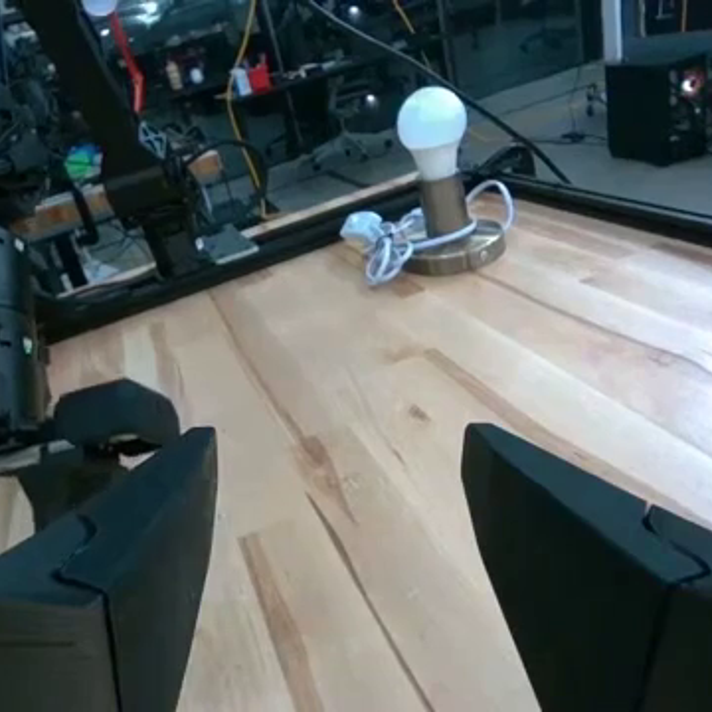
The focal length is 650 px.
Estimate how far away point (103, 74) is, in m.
0.564
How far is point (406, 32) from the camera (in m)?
4.344
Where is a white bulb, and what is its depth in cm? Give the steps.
Position in the image: (430, 115)
Endpoints: (432, 88), (432, 178)
Apparent size = 178 − 88 = 90 px
Actual size ≈ 8.0 cm
Distance = focal length × actual size ÷ apparent size = 650 × 8.0 ÷ 90 = 57.8 cm
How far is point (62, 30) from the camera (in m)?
0.533
